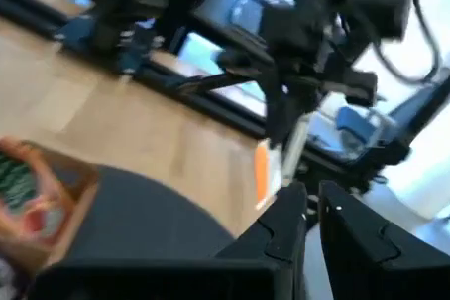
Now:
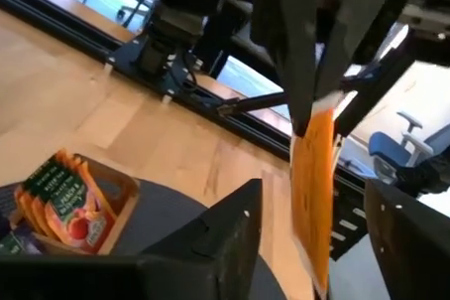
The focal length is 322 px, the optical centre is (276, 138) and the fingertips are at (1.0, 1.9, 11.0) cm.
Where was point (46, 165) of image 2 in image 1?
out of view
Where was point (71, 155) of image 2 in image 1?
[19, 142]
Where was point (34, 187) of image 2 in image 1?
out of view
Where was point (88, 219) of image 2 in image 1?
[44, 209]
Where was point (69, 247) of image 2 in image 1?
[23, 241]
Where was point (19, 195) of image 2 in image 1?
out of view
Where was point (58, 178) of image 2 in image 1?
[6, 168]
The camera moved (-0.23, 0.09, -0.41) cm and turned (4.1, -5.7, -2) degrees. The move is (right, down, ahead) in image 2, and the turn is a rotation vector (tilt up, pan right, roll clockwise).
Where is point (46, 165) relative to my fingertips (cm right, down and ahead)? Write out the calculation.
Match in image 1: out of view, so can't triangulate
Depth by eye: about 26.3 cm
Right of the camera: about -19.1 cm
Down from the camera: about 2.2 cm
From the fingertips = (right, down, depth) - fingertips = (-19.1, 2.2, 26.3) - (1.0, 1.9, 11.0) = (-20.1, 0.3, 15.3) cm
Between the fingers? no
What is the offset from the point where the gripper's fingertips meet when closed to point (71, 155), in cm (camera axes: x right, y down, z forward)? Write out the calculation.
Match in image 1: (19, 142)
Lens distortion: small
Corrected for the turn = (19, 142) rotated by (-4.1, 5.7, 2) degrees = (67, 156)
Disparity in x = 67 - 71 = -4 px, too small to triangulate
Depth by eye: about 29.1 cm
Right of the camera: about -18.7 cm
Down from the camera: about 1.5 cm
From the fingertips = (right, down, depth) - fingertips = (-18.7, 1.5, 29.1) - (1.0, 1.9, 11.0) = (-19.7, -0.4, 18.1) cm
Between the fingers? no
